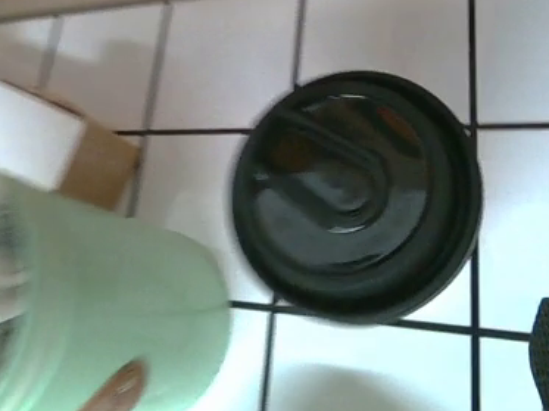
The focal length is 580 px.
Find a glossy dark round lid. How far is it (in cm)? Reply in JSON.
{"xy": [356, 193], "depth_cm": 18.8}
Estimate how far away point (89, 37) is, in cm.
43.3
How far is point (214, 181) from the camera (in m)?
0.35
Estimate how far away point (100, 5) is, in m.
0.44
